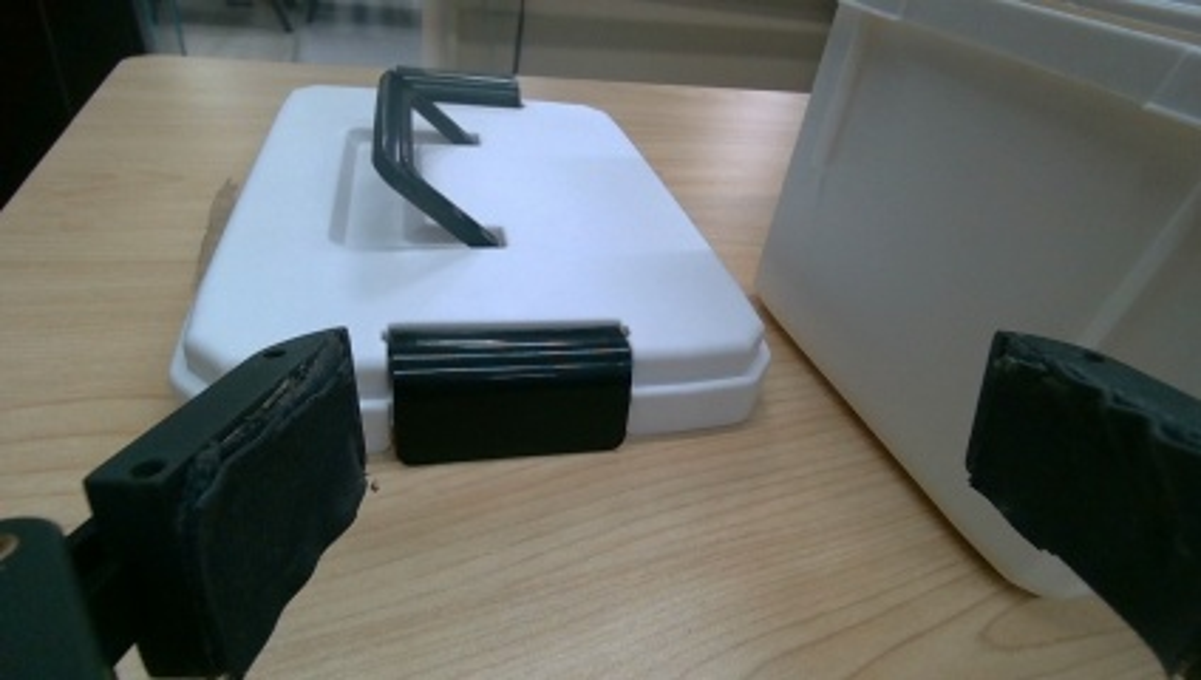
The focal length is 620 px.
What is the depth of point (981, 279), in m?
0.165
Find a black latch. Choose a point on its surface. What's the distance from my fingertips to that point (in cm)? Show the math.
Where the fingertips would meet: at (652, 380), depth ≈ 11.4 cm
Black latch: at (514, 386), depth ≈ 16.9 cm
Forward = object depth − fingertip depth = 16.9 − 11.4 = 5.5 cm
Right of the fingertips ≈ -3.3 cm
Down from the fingertips ≈ 0.5 cm
Straight-line distance = √(forward² + right² + down²) = √(5.5² + (-3.3)² + 0.5²) = 6.4 cm
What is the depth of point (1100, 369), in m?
0.076
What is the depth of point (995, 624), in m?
0.157
